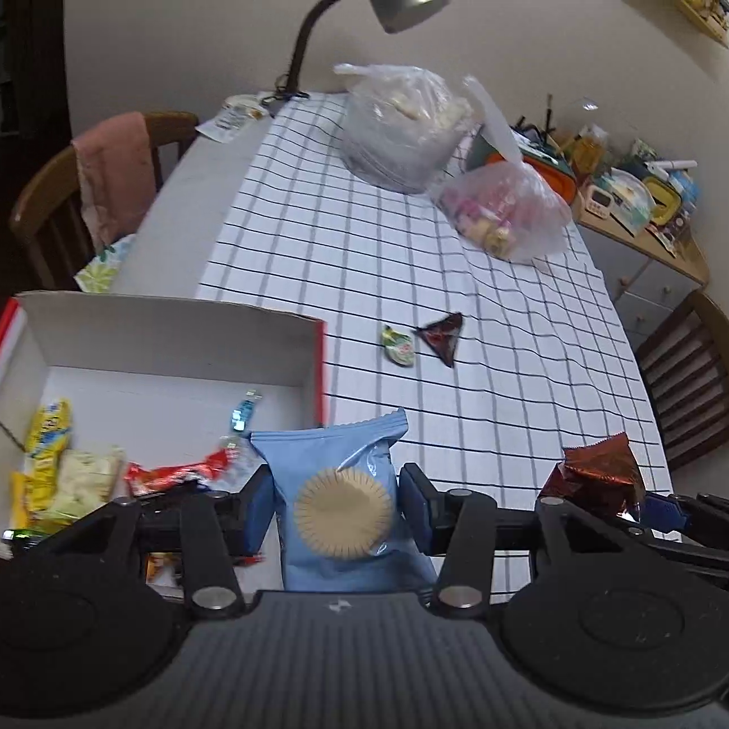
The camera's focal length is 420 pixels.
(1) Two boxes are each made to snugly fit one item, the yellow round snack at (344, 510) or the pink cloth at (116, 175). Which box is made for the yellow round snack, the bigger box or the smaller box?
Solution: The smaller box.
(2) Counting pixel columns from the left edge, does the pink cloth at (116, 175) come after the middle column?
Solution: No.
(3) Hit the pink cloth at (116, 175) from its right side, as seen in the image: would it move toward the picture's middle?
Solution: No.
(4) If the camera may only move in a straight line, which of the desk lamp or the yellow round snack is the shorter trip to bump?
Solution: The yellow round snack.
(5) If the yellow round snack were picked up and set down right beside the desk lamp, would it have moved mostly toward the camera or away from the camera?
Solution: Away from the camera.
